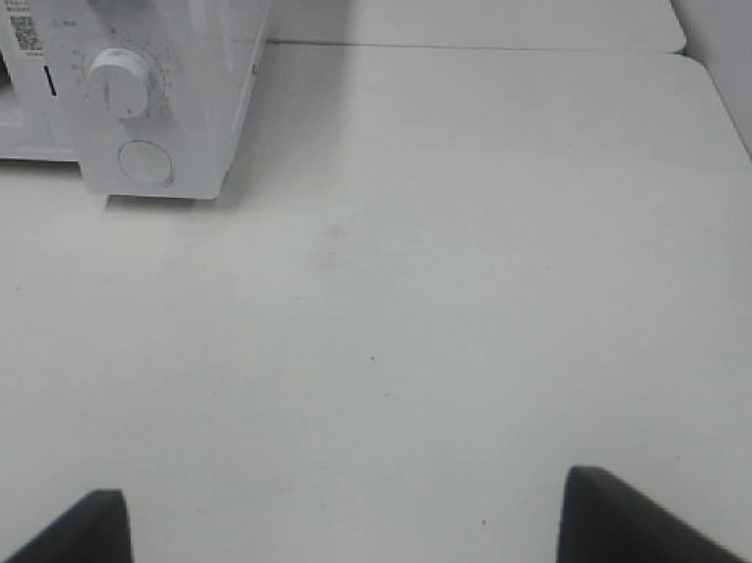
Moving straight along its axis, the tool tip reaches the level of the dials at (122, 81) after thirty-six centimetres.
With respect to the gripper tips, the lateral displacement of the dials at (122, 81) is eleven centimetres to the left.
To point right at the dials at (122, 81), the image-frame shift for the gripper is up.
